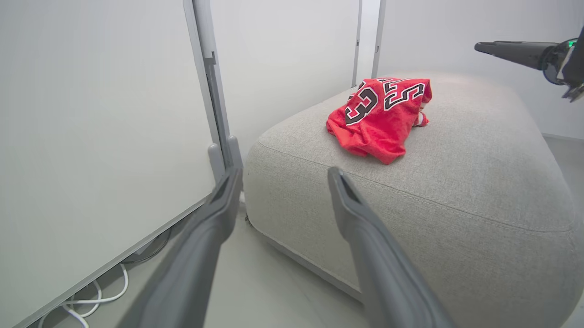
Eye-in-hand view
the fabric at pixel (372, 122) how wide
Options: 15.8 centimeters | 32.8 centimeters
15.8 centimeters
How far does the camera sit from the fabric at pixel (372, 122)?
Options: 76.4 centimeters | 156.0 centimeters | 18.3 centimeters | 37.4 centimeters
37.4 centimeters
